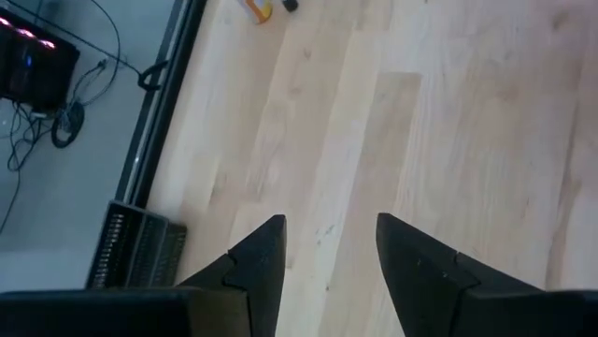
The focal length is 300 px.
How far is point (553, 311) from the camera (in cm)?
3.9
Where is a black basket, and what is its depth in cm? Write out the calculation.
Location: (142, 240)
Opposite edges: (99, 243), (177, 265)
Size in pixels = √((177 − 99)² + (265 − 243)²) = 81 px
Real size ≈ 11.3 cm
Distance from the camera = focal length × real size ÷ size in pixels = 300 × 11.3 ÷ 81 = 41.9 cm
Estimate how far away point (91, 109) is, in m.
1.874
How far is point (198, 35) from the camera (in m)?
0.471
